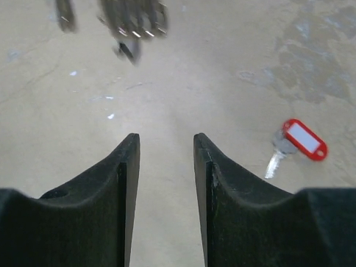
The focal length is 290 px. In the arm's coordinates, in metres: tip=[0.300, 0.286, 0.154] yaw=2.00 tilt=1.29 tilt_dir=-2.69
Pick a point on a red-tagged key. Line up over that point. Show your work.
Red-tagged key: at (298, 143)
Where the gripper would land: (179, 181)
Error right in the image ≈ 0.116 m
Error up in the image ≈ 0.035 m
Image right, in the arm's axes = (cos(yaw), sin(yaw)) = (cos(2.00), sin(2.00)) = (-0.416, 0.909)
Image up, in the arm's axes = (-sin(yaw), cos(yaw)) = (-0.909, -0.416)
Move = error right × image right + error up × image up = 0.116 × (-0.416, 0.909) + 0.035 × (-0.909, -0.416) = (-0.080, 0.091) m
New position = tip + move = (0.300, 0.286) + (-0.080, 0.091) = (0.220, 0.377) m
Distance to move = √((-0.080)² + 0.091²) = 0.121 m
Lined up before moving (within 0.02 m)? 0.121 ≥ 0.02, so no
